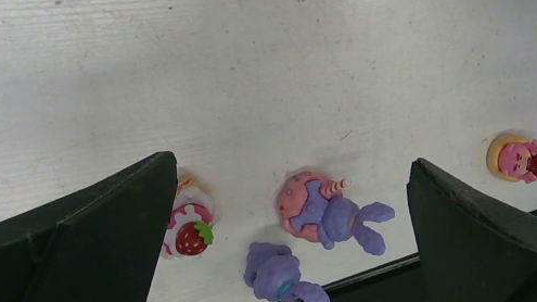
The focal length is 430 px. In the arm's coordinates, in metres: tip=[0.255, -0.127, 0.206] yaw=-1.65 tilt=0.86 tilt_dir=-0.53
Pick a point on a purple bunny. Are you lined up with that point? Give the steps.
Purple bunny: pixel (271, 274)
Spot straight below the gripper: (186, 108)
Gap right in the picture: about 0.052 m
Gap up in the picture: about -0.125 m
Picture right, in the arm's axes = (cos(yaw), sin(yaw)) = (cos(-1.65), sin(-1.65)) = (-0.079, -0.997)
Picture up, in the arm's axes = (-sin(yaw), cos(yaw)) = (0.997, -0.079)
Move = gap right * picture right + gap up * picture up = 0.052 * (-0.079, -0.997) + (-0.125) * (0.997, -0.079) = (-0.129, -0.042) m
New position = tip + move = (0.255, -0.127) + (-0.129, -0.042) = (0.126, -0.169) m
Length of the move = sqrt((-0.129)^2 + (-0.042)^2) = 0.136 m
Lined up (within 0.02 m)? 0.136 >= 0.02, so no
